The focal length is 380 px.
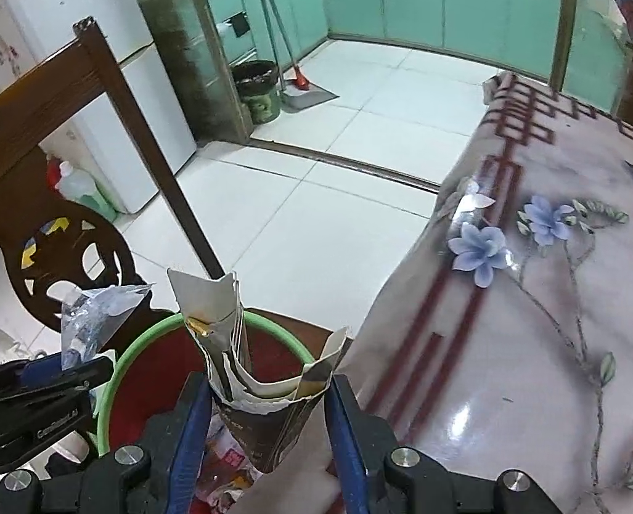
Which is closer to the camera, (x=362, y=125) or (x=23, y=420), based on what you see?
(x=23, y=420)

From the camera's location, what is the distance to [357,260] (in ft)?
4.106

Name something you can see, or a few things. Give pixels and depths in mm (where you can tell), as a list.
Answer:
- torn dark carton (264,381)
- flowered table (541,338): 254 mm
- bin (134,344): 364 mm

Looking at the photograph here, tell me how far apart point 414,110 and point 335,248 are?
0.968m

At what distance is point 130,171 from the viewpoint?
143.7 cm

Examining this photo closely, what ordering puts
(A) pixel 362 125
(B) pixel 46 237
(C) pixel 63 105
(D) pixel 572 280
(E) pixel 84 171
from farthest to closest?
(A) pixel 362 125 > (E) pixel 84 171 > (B) pixel 46 237 > (C) pixel 63 105 > (D) pixel 572 280

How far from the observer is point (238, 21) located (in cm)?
167.7

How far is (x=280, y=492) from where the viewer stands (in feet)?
0.692

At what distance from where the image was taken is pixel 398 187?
1447 millimetres

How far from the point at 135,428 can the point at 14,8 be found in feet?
4.265

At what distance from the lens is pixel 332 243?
51.50 inches

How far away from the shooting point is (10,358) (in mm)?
415

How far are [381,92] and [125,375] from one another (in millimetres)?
1958

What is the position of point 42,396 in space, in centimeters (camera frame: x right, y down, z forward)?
(-14.1, 7.2, 15.0)

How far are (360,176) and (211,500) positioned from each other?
1303mm

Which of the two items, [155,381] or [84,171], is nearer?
[155,381]

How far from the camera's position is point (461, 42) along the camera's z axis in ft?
6.853

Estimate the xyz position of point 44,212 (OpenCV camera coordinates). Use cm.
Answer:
(-32.4, -6.0, 37.0)
